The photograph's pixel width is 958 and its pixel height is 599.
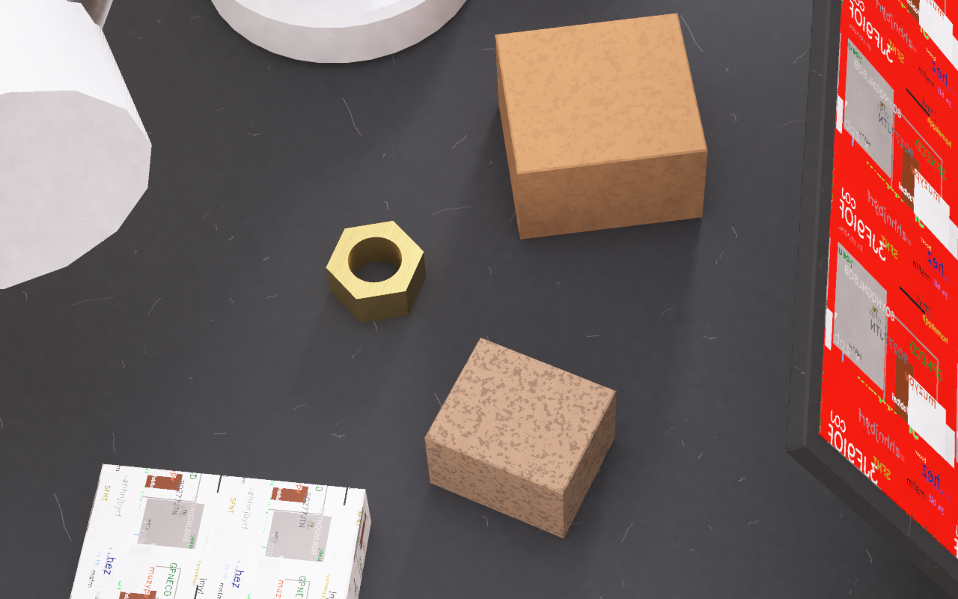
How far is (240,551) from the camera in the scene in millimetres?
907

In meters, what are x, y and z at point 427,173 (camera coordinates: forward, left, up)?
(1.043, 0.024, 0.060)

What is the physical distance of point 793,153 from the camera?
1041 millimetres

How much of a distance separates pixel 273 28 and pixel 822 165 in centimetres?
34.8

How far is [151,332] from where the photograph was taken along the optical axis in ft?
3.29

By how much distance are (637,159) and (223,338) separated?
20.3 cm

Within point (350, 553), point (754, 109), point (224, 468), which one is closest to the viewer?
point (350, 553)

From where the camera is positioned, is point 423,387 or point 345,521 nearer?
point 345,521

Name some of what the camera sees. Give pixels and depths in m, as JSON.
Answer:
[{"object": "nut", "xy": [371, 250], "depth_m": 1.009}]

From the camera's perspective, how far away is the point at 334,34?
105.7cm

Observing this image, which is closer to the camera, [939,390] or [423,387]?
[939,390]

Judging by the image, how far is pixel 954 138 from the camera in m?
0.92

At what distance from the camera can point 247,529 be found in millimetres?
912

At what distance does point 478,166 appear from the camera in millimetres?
1044

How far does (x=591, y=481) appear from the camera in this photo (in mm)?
950

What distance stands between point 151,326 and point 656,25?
269 millimetres

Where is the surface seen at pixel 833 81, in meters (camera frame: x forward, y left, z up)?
(0.834, -0.134, 0.082)

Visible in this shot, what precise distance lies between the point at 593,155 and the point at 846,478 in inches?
10.19
